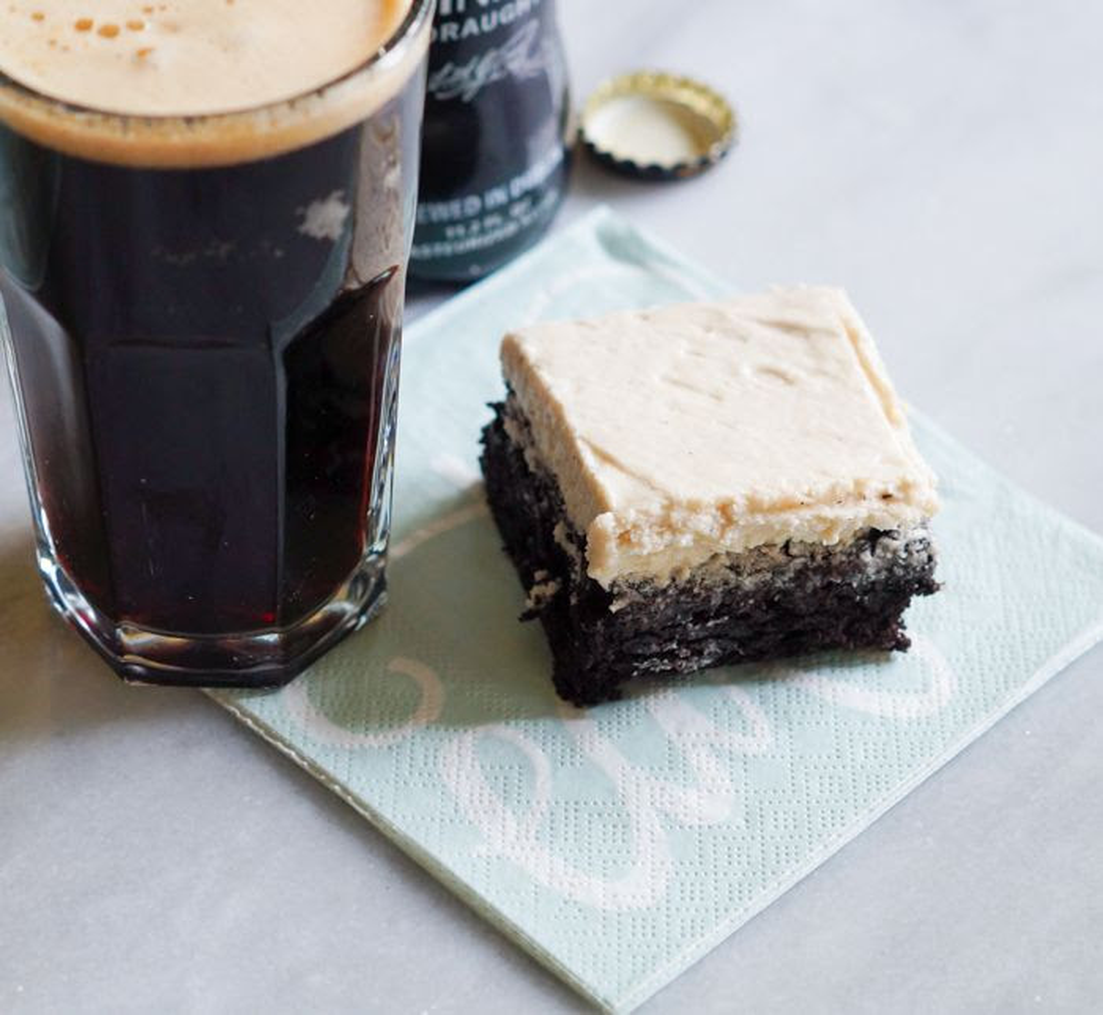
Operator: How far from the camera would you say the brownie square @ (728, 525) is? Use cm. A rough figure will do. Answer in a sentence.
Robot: Along the camera's viewing axis, the brownie square @ (728, 525) is 42 cm out.
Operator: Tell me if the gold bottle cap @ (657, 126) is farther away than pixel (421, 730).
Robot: yes
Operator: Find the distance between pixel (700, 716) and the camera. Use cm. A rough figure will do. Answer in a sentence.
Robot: From the lens, pixel (700, 716) is about 44 cm away.
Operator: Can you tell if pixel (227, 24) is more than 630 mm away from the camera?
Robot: no
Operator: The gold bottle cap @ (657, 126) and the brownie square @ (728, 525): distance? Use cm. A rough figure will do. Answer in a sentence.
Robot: The estimated distance from the brownie square @ (728, 525) to the gold bottle cap @ (657, 126) is 16 cm.
